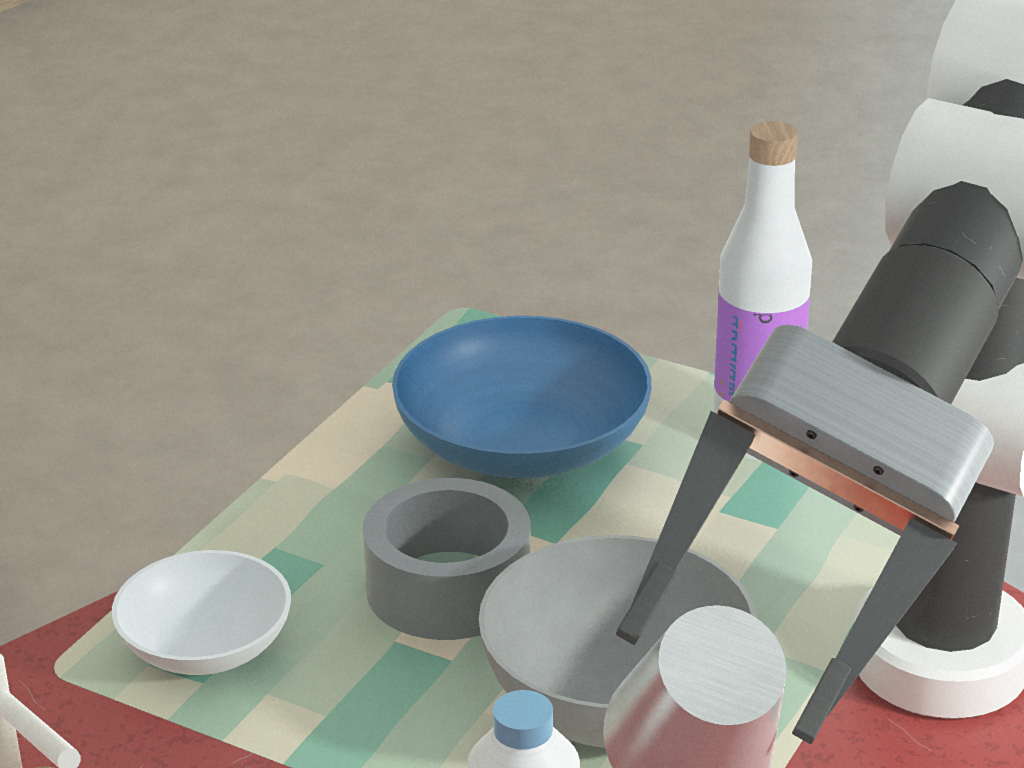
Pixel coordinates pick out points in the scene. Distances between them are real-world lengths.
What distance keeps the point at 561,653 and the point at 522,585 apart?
0.048 meters

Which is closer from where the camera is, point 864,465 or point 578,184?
point 864,465

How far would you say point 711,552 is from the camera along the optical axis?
1393mm

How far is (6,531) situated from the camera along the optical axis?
8.272 feet

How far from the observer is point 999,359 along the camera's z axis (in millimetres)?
1156

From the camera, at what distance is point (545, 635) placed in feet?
4.242

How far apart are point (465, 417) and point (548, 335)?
0.291ft

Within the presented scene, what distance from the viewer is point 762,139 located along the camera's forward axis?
4.507 ft

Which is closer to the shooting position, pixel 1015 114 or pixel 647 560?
pixel 1015 114

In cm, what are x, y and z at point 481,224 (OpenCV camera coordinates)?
(-4.4, -23.0, 315.0)

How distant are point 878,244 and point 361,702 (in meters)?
1.953

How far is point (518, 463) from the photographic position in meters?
1.411

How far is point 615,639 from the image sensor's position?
4.277ft

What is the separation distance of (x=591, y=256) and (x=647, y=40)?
0.767m

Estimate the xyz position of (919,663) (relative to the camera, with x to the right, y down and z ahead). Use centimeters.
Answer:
(23.2, 15.9, 124.3)

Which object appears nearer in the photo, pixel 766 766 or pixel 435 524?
pixel 766 766

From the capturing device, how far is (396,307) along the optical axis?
295.0cm

